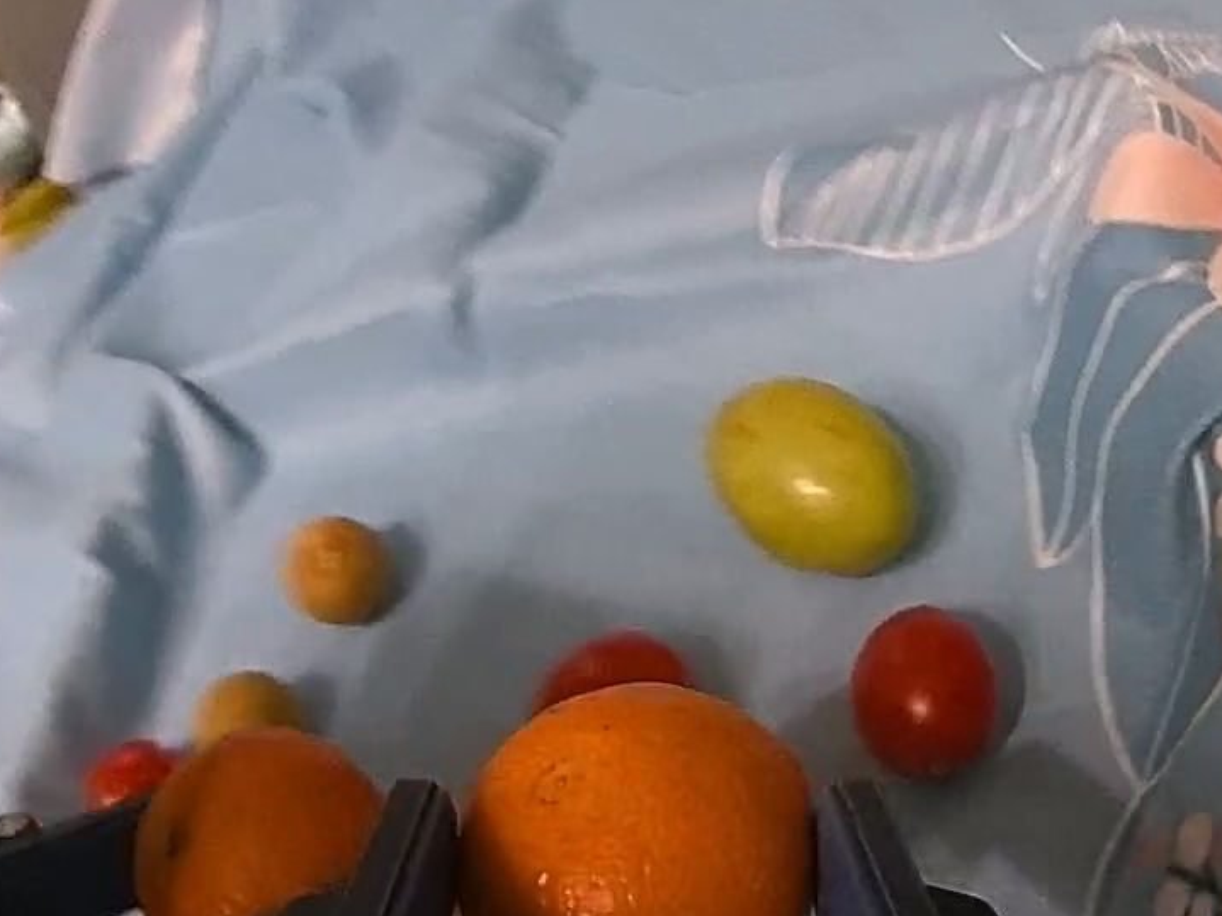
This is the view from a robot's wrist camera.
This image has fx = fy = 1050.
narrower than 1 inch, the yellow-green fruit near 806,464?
no
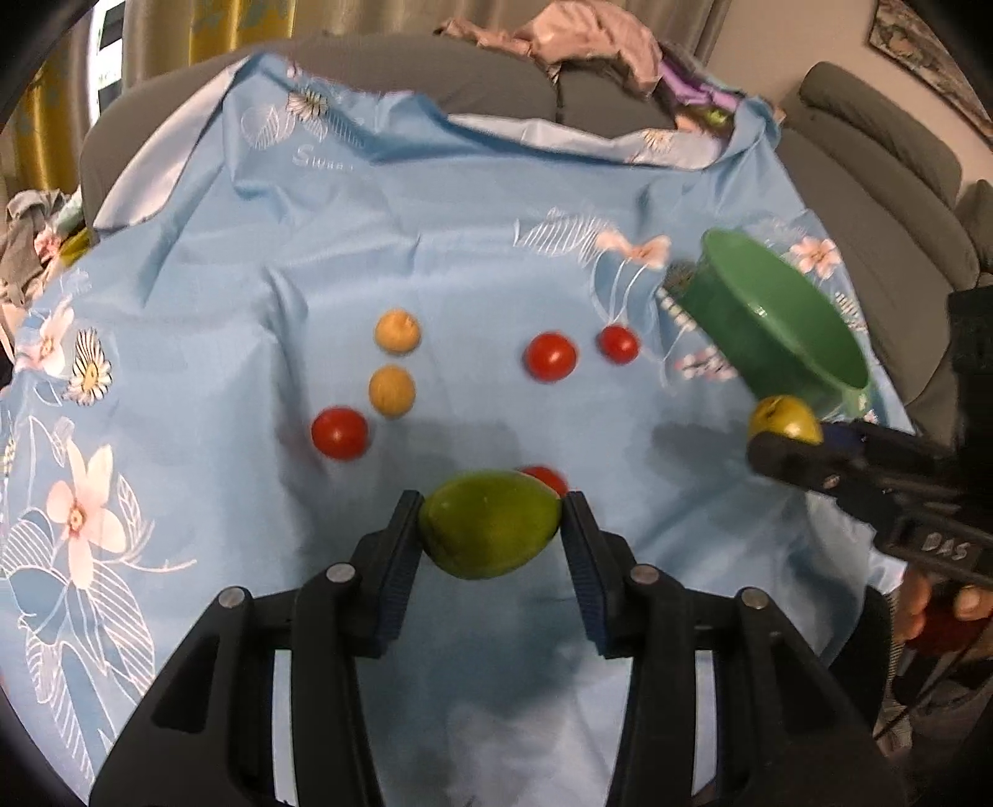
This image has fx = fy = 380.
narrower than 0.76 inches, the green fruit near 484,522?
no
